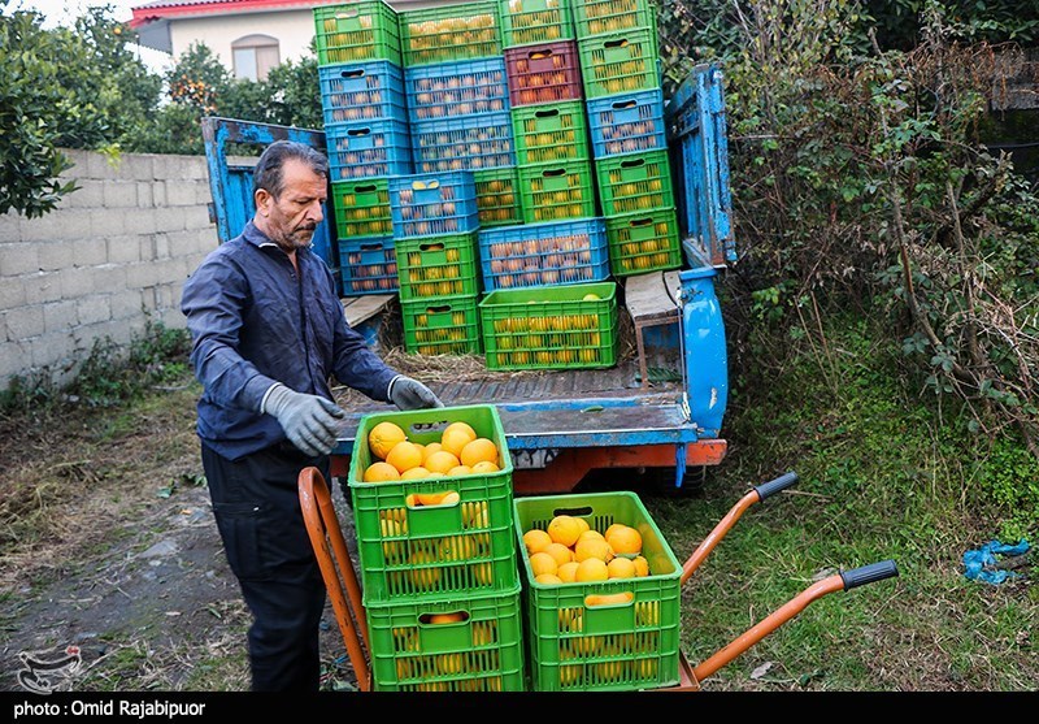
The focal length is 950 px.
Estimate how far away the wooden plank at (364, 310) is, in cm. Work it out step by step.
Edge pixels: (340, 301), (395, 295)
True span ≈ 36.3 cm
Span in the image = √((395 − 340)² + (301 − 295)²) = 55 px
Depth = focal length × true span / span in the image = 950 × 36.3 / 55 = 627.0 cm
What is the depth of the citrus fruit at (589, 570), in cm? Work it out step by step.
Edge pixels: (575, 572), (608, 572)
True span ≈ 10.6 cm
Span in the image = 608 − 575 = 33 px
Depth = focal length × true span / span in the image = 950 × 10.6 / 33 = 305.2 cm
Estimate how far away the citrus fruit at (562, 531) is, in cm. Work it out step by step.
Edge pixels: (546, 530), (581, 530)
True span ≈ 12.8 cm
Span in the image = 581 − 546 = 35 px
Depth = focal length × true span / span in the image = 950 × 12.8 / 35 = 347.4 cm
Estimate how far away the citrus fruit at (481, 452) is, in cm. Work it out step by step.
Edge pixels: (459, 455), (498, 455)
True span ≈ 12.7 cm
Span in the image = 498 − 459 = 39 px
Depth = focal length × true span / span in the image = 950 × 12.7 / 39 = 309.4 cm
